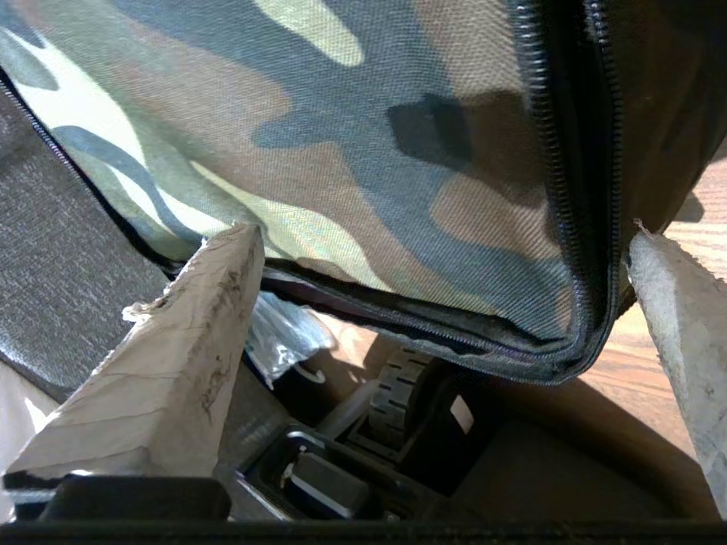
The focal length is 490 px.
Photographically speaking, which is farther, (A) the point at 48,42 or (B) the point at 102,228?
(B) the point at 102,228

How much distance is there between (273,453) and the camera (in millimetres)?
547

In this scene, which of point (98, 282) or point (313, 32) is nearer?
point (313, 32)

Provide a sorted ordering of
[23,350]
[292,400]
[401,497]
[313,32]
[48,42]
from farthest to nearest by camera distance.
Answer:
[292,400] > [23,350] > [401,497] > [48,42] > [313,32]

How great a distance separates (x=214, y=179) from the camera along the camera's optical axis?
0.23 m

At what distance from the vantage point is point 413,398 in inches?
20.41

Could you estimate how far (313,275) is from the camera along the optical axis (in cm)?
23.5

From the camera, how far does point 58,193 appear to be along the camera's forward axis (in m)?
0.65

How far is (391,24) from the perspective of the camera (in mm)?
123

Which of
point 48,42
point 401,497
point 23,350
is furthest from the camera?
point 23,350

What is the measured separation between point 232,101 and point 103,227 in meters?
0.59

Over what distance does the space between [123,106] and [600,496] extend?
492mm

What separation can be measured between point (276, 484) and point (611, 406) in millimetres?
348

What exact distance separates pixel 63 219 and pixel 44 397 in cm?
23.3

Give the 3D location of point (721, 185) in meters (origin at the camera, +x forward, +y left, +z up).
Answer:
(0.271, -0.213, 0.052)

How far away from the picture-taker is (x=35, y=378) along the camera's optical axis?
0.66 metres

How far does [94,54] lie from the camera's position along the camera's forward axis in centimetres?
20.9

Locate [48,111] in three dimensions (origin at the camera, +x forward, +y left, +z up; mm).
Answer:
(271, 165, 85)

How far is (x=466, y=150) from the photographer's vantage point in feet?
0.43

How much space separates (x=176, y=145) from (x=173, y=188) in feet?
0.12

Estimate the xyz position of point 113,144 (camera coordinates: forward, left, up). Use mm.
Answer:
(259, 126, 65)

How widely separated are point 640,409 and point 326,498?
0.30 m

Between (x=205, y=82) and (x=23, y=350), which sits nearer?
(x=205, y=82)
